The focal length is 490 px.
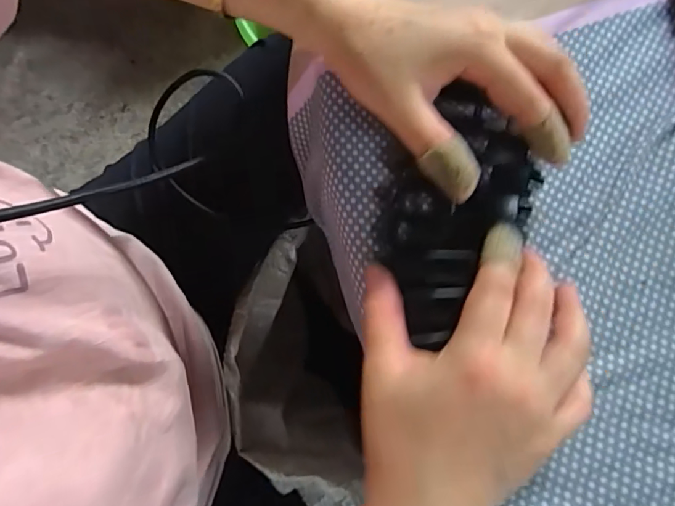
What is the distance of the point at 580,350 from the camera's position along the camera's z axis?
0.235m

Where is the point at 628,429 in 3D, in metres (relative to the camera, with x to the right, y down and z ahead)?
(0.153, 0.092, 0.272)

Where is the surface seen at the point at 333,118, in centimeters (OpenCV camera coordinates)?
(-0.3, -8.0, 28.4)

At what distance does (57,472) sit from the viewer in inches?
8.96

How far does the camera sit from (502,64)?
0.216m

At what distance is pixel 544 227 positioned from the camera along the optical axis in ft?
0.918

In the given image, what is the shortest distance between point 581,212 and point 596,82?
0.082 metres

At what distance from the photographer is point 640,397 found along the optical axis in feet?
0.897

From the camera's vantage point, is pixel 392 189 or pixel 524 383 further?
pixel 392 189

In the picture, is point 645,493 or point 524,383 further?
point 645,493

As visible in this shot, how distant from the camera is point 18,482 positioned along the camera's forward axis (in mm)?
214

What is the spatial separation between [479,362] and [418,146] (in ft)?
0.325

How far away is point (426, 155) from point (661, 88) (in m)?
0.175

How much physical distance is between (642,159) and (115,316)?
12.18 inches

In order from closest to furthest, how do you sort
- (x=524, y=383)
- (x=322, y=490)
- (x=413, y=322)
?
1. (x=524, y=383)
2. (x=413, y=322)
3. (x=322, y=490)

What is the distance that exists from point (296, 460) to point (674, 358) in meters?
0.319

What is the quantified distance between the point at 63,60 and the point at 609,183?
1219mm

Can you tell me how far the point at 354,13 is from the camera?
0.734 ft

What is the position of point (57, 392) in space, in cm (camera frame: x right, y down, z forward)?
(-13.7, 6.7, 24.5)

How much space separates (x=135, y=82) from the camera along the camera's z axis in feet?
3.636

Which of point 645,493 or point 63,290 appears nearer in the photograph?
point 63,290

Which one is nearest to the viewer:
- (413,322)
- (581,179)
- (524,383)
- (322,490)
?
(524,383)

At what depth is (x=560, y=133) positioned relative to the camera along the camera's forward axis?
22.9cm
